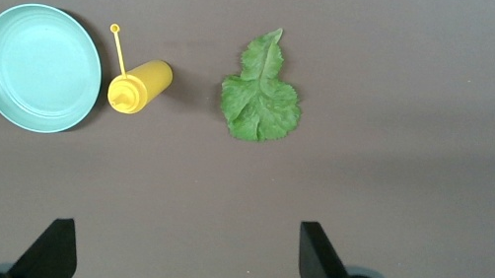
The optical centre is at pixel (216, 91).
In the camera frame (x right, y down, z forward), what are the coordinates of the yellow squeeze bottle if the origin is placed at the point where the gripper's fingertips meet? Use m.
-0.080, -0.067, 0.282
Provide the 3D position vector of the leaf in the camera's frame, axes x right, y down, z forward, in m.
0.063, 0.019, 0.566
